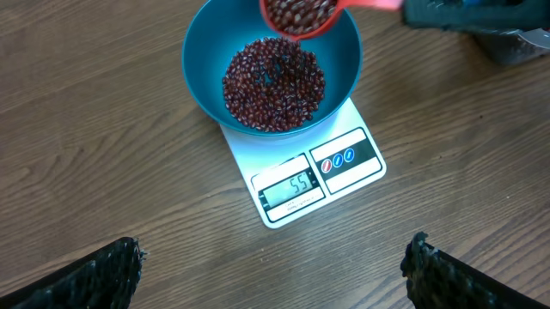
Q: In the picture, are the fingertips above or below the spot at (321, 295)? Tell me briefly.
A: The fingertips appear above the spot at (321, 295) in the picture.
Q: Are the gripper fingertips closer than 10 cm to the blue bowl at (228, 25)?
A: nope
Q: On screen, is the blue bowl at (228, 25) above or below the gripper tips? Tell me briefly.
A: The blue bowl at (228, 25) appears above the gripper tips in the camera image.
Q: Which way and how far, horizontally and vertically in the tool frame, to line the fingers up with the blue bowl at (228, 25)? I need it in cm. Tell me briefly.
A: Go 5.3 cm left and 6.6 cm up.
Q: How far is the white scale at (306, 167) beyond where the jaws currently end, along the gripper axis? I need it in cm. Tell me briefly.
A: Approximately 20.6 cm.
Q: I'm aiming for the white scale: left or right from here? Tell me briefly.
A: Pretty sure it's right.
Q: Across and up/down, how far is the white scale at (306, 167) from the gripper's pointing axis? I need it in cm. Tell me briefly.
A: Move 3.4 cm right and 7.9 cm down.
